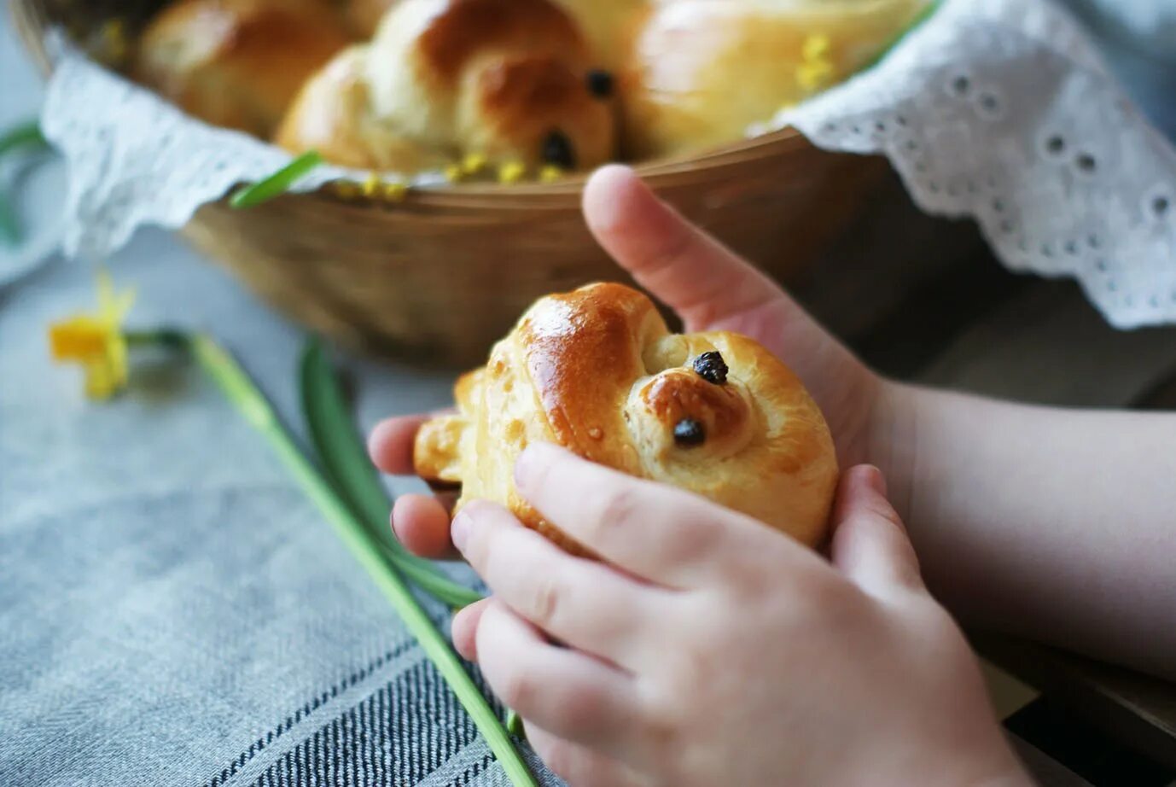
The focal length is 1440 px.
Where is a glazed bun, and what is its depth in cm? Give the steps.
Location: (637, 414)
Edge pixels: (457, 386), (830, 439)
Size in the image = sqrt((830 - 457)^2 + (439 - 386)^2) = 377 px
True size ≈ 7.8 cm
Distance from the camera = focal length * true size / size in the image = 1440 * 7.8 / 377 = 29.8 cm
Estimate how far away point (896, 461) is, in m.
0.38
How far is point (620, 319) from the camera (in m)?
0.31
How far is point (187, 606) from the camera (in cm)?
38.0
